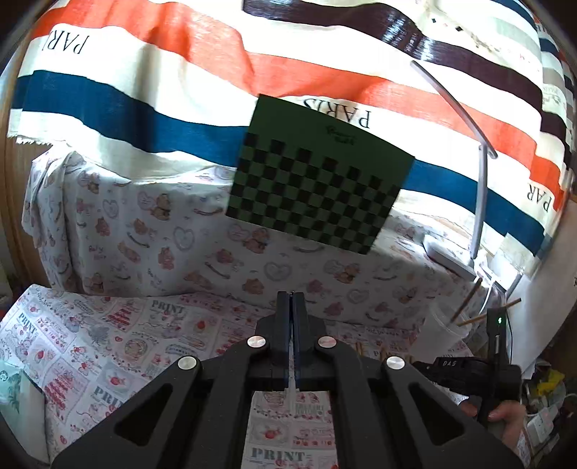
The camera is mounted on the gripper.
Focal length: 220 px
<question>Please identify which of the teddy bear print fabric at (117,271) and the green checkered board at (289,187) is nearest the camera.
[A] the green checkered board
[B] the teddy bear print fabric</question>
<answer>A</answer>
